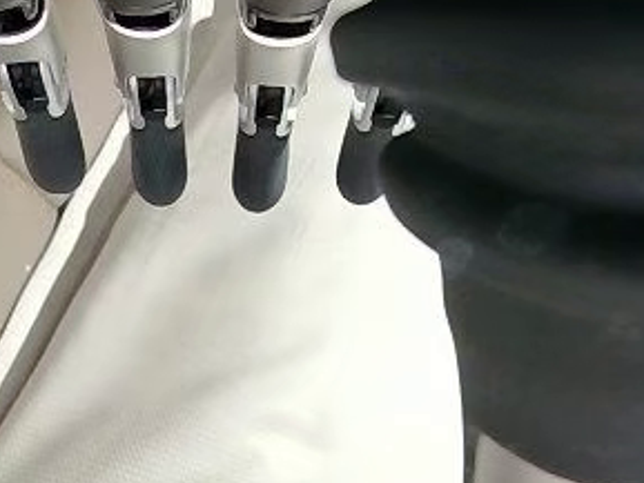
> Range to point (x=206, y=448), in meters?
0.358 m from the camera.
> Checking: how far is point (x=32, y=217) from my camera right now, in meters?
Depth: 0.439 m.
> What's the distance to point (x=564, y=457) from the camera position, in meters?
Estimated at 0.063 m.
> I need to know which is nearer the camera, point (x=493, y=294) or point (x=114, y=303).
It's point (x=493, y=294).
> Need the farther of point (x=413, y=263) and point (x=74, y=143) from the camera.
Point (x=413, y=263), I'd say.
